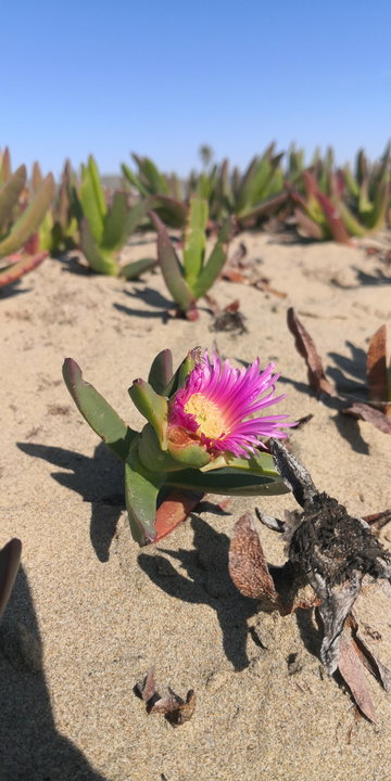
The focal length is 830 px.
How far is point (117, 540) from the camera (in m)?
0.584
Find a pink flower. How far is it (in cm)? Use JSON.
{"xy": [227, 407], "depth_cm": 54.5}
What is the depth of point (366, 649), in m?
0.527
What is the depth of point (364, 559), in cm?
50.7
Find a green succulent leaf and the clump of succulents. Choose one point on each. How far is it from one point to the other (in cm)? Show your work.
Green succulent leaf: pixel (228, 482), depth ≈ 55.1 cm
Clump of succulents: pixel (189, 433), depth ≈ 53.5 cm
Difference across the image ≈ 4.2 cm
Depth difference = 55.1 - 53.5 = 1.6 cm
Total distance = sqrt(difference across the image^2 + depth difference^2) = sqrt(4.2^2 + 1.6^2) = 4.5 cm
